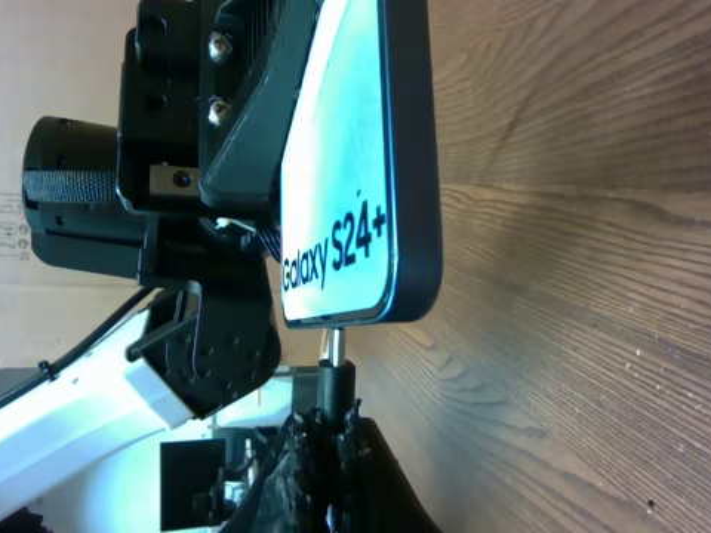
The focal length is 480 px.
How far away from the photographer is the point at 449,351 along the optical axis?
1.521 feet

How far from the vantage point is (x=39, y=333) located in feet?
2.740

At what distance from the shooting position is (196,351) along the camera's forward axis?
0.245 metres

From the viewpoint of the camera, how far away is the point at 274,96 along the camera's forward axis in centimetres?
11.4

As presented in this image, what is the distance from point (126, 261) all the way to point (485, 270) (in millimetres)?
279

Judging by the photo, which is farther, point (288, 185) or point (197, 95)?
point (197, 95)

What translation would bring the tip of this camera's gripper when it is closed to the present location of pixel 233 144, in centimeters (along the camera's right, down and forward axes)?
(-3.1, -6.7, 3.2)

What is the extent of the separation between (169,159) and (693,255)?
0.234m

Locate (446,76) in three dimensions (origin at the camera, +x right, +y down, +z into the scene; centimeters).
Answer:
(9.1, -19.1, 48.1)

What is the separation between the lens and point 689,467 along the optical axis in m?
0.227

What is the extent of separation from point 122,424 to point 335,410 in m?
0.221

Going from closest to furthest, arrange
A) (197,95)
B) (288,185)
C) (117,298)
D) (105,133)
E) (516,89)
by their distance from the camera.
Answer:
(288,185) → (197,95) → (105,133) → (516,89) → (117,298)

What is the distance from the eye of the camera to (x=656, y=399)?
24.4cm

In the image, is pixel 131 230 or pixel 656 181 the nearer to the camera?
pixel 131 230

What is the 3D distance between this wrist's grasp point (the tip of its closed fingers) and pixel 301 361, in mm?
923

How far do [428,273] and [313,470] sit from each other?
1.34 inches

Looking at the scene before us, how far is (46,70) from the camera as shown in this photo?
77.6 cm

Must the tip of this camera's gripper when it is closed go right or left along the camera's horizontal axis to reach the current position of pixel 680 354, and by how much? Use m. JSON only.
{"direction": "right", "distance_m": 0.158}

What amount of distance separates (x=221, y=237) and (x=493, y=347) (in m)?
0.249

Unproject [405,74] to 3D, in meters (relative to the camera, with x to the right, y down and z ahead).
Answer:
(0.007, -0.027, 0.067)

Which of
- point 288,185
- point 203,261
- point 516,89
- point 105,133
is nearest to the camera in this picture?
point 288,185

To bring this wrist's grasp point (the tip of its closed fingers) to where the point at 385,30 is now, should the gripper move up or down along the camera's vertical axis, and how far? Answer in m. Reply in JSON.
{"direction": "up", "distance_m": 0.068}

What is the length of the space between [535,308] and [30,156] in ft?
1.012

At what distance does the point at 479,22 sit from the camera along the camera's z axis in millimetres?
423

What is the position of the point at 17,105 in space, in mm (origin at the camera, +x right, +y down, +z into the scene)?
(-557, -264, 770)

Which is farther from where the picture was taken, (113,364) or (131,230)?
(113,364)

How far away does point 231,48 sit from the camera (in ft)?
0.455
